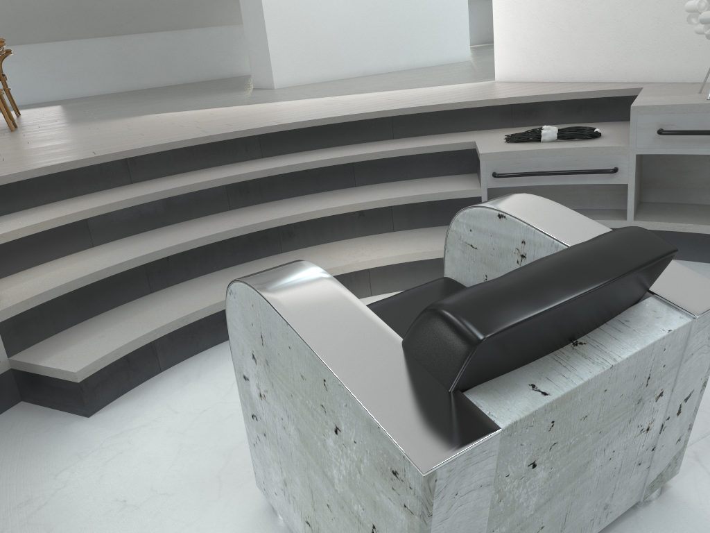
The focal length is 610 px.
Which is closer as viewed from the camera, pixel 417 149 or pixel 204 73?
pixel 417 149

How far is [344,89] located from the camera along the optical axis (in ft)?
17.7

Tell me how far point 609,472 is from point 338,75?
625 cm

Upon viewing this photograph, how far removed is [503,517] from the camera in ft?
3.38

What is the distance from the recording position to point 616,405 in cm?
112

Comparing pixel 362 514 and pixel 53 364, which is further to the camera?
pixel 53 364

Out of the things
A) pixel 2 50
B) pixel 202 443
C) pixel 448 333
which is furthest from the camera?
pixel 2 50

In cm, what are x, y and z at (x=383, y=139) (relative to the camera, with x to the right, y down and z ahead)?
(16, -63, 361)

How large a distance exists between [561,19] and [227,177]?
2.35 metres

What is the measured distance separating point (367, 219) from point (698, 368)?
190 centimetres

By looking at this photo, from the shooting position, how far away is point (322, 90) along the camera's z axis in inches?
221

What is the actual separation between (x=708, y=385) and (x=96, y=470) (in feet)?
5.99

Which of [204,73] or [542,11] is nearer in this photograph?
[542,11]

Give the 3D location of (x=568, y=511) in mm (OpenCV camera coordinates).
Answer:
(410, 507, 1183)

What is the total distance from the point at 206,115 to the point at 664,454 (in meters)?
3.87

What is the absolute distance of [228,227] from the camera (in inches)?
111

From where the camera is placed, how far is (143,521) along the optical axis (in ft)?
5.13

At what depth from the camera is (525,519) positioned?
1085mm

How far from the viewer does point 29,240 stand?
2544mm

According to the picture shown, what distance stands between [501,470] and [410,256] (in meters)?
1.80

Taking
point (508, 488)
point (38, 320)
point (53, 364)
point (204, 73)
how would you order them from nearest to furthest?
point (508, 488), point (53, 364), point (38, 320), point (204, 73)

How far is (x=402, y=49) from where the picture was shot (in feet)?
23.8

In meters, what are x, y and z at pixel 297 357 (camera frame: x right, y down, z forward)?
(-0.10, 0.20, 1.11)
